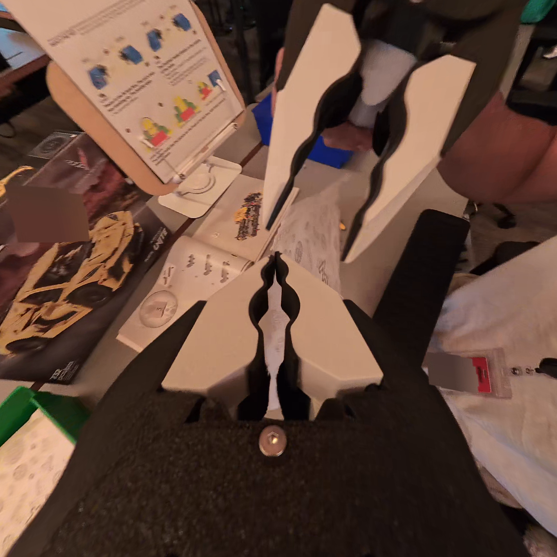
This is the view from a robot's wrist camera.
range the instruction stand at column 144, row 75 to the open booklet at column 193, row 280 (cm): 39
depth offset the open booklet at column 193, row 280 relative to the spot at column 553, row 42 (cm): -39
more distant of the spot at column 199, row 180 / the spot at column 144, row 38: spot at column 199, row 180
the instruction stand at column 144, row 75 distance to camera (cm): 43
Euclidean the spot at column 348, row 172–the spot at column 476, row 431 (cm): 60
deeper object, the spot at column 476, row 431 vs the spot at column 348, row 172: spot at column 348, row 172
